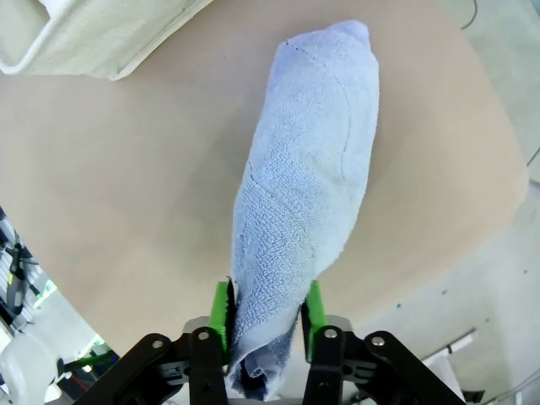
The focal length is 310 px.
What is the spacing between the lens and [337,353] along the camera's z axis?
8.9cm

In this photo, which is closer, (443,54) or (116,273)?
(443,54)

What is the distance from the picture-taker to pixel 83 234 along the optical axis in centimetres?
33.1

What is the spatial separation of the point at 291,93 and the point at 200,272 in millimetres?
226

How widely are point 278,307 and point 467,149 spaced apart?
24.9 cm

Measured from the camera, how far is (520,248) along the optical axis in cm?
120.0

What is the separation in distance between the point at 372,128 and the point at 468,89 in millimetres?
139

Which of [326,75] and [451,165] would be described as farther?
[451,165]

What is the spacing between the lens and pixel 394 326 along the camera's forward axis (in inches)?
55.87

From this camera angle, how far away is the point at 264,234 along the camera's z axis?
0.433ft

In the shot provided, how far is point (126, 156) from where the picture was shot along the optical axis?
0.290m

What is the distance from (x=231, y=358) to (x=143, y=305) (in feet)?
0.964

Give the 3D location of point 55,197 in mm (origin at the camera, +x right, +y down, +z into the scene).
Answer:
(-271, -14, 319)

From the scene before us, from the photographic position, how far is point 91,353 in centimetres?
52.8

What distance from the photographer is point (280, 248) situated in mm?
129

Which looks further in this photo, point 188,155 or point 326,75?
point 188,155

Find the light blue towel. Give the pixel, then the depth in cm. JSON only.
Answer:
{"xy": [308, 168], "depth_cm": 15.0}

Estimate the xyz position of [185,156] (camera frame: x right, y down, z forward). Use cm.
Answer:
(-8.2, -5.1, 28.4)
